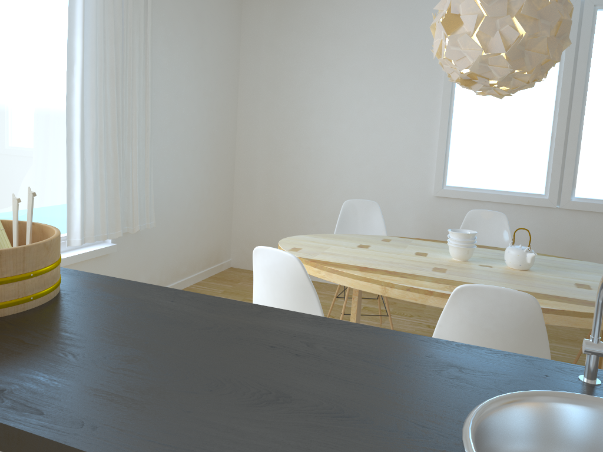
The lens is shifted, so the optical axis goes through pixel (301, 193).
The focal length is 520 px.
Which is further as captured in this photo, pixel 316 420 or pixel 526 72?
pixel 526 72

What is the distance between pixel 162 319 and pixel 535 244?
12.2 feet

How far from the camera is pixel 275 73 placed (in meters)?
4.78

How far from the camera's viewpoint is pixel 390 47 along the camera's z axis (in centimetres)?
439

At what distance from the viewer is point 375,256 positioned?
2.77 metres

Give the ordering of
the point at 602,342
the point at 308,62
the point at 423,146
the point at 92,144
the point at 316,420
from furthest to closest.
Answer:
the point at 308,62, the point at 423,146, the point at 92,144, the point at 602,342, the point at 316,420

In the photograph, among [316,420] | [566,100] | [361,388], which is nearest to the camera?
[316,420]

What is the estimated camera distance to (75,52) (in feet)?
9.75

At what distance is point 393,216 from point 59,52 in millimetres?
2839

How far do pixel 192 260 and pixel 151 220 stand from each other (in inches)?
32.7

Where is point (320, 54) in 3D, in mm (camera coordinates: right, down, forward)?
(169, -1228, 4613)

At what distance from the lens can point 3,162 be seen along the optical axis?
2.76 meters

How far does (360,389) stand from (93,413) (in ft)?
1.31

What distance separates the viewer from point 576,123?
3.91m

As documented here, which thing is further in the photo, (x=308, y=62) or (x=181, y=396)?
(x=308, y=62)

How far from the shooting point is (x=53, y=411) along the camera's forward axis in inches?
28.4

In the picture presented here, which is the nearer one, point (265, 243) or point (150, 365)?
point (150, 365)

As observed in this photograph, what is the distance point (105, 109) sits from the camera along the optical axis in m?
3.18

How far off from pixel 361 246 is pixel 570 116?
2149mm

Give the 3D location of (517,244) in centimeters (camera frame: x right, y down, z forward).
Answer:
(173, 41, 417)

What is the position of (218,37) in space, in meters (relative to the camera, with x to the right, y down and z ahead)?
(-0.72, -1.34, 4.49)

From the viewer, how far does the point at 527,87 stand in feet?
8.36

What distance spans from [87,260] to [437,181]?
2726 millimetres
